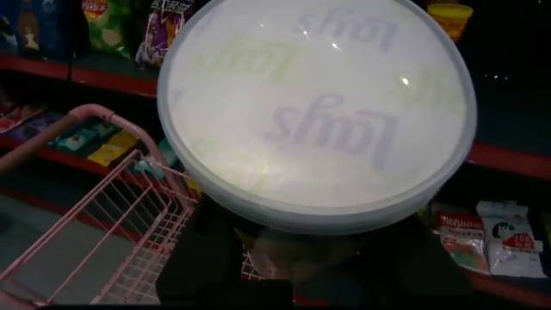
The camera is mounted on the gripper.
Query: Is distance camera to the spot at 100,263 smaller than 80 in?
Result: Yes.
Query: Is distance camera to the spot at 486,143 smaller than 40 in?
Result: Yes.
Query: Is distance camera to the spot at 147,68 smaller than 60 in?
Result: Yes.
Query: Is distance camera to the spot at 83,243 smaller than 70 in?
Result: Yes.
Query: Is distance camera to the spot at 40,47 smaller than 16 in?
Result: No.
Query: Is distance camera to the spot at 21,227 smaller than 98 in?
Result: Yes.
